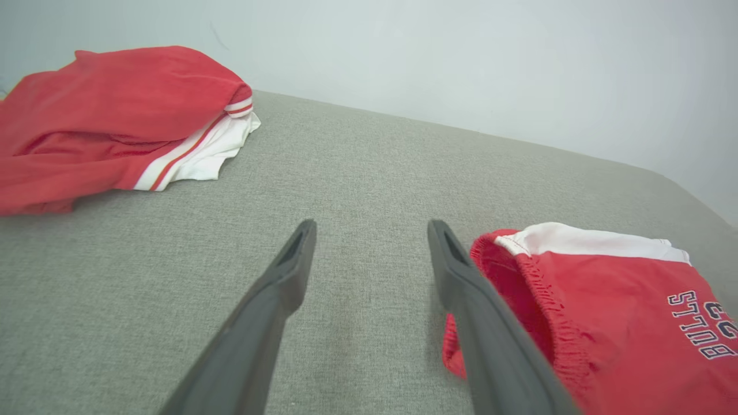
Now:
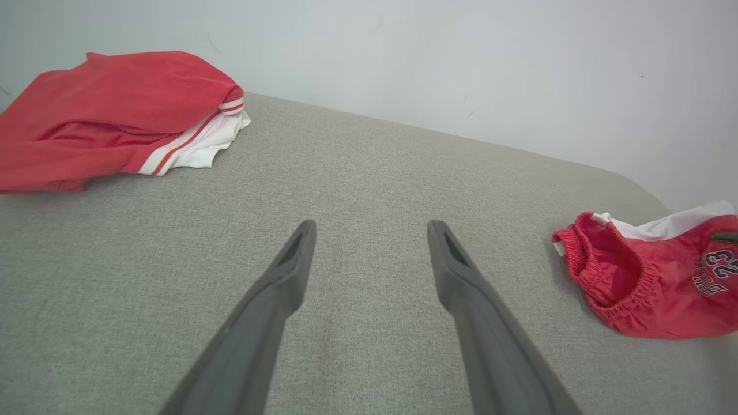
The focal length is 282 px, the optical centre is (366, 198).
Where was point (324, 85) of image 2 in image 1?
[338, 80]
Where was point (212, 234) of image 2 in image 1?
[219, 262]
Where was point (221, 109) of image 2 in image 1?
[228, 111]
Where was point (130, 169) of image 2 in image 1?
[124, 185]
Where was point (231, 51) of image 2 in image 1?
[238, 45]
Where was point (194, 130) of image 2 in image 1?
[197, 136]
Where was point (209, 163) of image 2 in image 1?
[214, 175]
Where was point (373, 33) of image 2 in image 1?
[390, 23]
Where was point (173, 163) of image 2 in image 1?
[174, 176]
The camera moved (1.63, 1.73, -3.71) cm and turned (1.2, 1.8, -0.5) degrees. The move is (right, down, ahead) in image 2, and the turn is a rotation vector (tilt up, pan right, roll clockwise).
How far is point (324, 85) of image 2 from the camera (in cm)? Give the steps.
In image 1: (338, 80)
Lens distortion: small
Without the rotation = (338, 80) rotated by (-1.2, -1.8, 0.5) degrees = (330, 86)
Shift in x = 330 - 324 = 6 px, too small to triangulate
Depth: about 58.8 cm
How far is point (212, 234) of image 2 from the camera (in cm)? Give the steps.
In image 1: (219, 262)
Lens distortion: small
Without the rotation = (219, 262) rotated by (-1.2, -1.8, 0.5) degrees = (206, 268)
Shift in y = 268 - 234 = 34 px
Pixels from centre = 268 - 198 = 70 px
Depth = (focal length * move down - pixels from centre * move ahead) / shift = (282 * 1.73 - 70 * (-3.71)) / 34 = (487.86 - (-259.7)) / 34 = 747.56 / 34 = 22.0 cm
